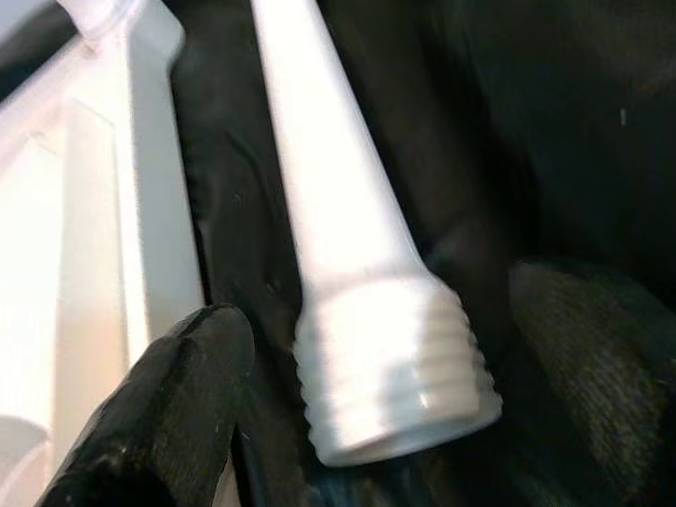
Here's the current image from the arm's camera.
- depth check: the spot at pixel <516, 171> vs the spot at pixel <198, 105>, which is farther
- The spot at pixel <198, 105>
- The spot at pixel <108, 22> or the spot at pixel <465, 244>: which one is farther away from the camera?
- The spot at pixel <108, 22>
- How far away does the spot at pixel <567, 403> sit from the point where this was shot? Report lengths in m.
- 0.08 m
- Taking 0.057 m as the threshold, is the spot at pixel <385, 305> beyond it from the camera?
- Yes
